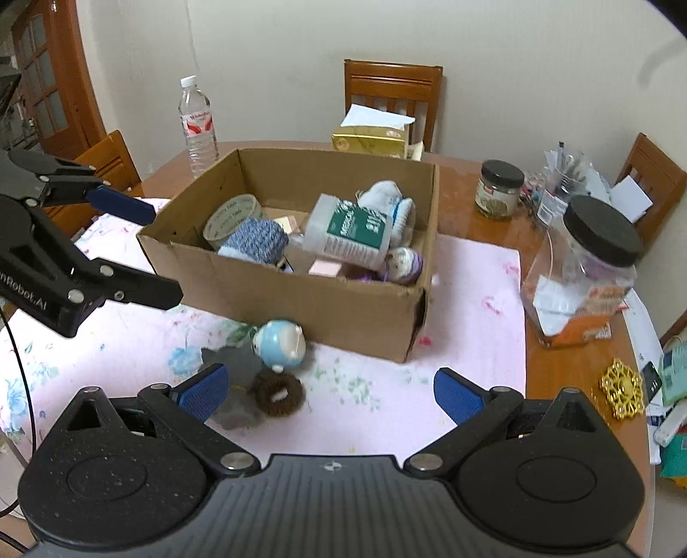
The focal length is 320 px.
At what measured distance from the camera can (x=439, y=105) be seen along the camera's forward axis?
106.1 centimetres

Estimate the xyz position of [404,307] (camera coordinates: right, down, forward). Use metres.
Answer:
(0.053, 0.010, 0.230)

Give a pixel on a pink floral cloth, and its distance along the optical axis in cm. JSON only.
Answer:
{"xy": [385, 386], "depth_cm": 27.8}

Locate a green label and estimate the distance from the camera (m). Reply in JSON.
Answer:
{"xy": [352, 233], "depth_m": 0.305}

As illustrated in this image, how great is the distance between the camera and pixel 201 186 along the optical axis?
0.369 meters

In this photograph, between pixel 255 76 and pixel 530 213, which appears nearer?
pixel 530 213

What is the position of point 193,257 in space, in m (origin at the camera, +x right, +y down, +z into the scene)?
(-0.125, -0.032, 0.267)

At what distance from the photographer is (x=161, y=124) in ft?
4.785

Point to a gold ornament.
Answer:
(620,389)

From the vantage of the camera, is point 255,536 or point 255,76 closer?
point 255,536

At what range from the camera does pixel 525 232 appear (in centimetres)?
42.9

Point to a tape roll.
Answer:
(232, 219)

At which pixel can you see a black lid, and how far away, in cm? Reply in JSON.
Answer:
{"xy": [603, 230], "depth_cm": 20.2}

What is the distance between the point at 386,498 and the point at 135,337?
373 millimetres

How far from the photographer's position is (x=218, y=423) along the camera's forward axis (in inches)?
10.18

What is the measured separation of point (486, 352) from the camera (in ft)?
0.961

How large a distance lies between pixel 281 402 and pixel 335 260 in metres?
0.154

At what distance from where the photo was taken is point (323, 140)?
1.329 metres

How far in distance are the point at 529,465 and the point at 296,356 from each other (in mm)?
235

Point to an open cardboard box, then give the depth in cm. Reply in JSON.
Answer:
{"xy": [326, 310], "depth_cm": 26.0}

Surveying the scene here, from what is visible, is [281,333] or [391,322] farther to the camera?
[281,333]

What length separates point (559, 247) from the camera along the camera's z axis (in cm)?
25.0

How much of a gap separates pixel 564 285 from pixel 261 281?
11.29 inches
